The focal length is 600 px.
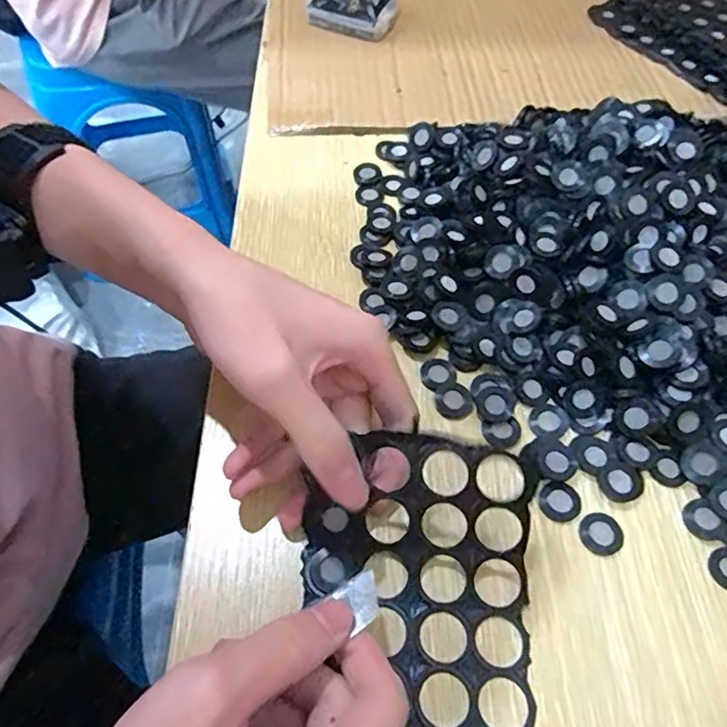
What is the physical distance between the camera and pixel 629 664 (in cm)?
24.5

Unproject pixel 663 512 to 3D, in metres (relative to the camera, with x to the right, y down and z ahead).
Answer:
(0.137, 0.068, 0.281)

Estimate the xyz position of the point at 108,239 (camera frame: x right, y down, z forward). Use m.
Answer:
(-0.117, -0.057, 0.272)

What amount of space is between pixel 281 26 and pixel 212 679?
501 mm

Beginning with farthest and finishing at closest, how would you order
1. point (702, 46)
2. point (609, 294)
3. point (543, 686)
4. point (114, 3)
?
1. point (114, 3)
2. point (702, 46)
3. point (609, 294)
4. point (543, 686)

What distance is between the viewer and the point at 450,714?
0.232 meters

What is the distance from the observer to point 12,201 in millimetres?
294

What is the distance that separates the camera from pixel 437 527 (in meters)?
0.273

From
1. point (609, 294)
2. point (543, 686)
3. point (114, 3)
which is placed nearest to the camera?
point (543, 686)

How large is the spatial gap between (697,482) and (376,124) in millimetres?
306

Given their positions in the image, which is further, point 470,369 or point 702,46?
point 702,46

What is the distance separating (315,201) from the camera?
389 mm

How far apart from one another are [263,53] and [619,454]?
1.325 ft

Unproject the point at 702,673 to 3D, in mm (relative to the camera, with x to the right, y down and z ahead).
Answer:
(134, 123, 245)

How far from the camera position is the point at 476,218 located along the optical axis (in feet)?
1.147

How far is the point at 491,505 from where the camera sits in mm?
253

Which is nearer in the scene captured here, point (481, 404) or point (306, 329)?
point (306, 329)

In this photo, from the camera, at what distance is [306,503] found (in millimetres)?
263

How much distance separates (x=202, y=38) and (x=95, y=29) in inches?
6.11

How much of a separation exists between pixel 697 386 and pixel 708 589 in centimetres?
9.2

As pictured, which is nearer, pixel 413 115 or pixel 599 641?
pixel 599 641

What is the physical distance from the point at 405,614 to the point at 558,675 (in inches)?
2.48

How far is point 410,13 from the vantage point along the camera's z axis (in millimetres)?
519
